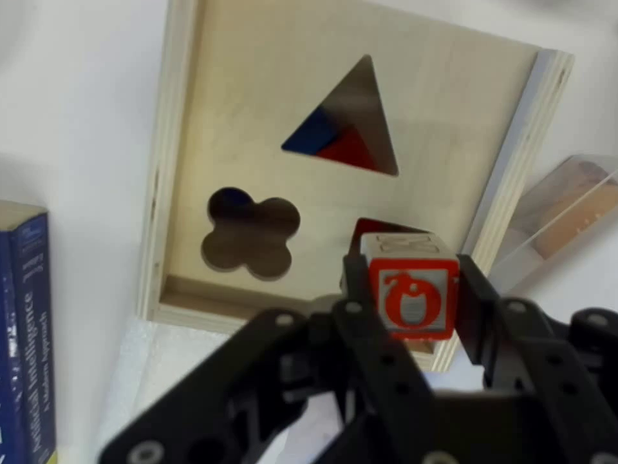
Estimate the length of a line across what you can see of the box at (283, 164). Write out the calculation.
Physical size ≈ 14.1 cm
Opposite edges: (153, 150), (520, 192)
Size in the image = √((520 - 153)² + (192 - 150)²) = 369 px
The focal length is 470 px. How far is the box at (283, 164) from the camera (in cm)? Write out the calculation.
Distance from the camera = focal length × physical size / size in the image = 470 × 14.1 / 369 = 18.0 cm
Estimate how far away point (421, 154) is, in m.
0.19
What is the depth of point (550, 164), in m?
0.32
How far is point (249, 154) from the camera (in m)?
0.19
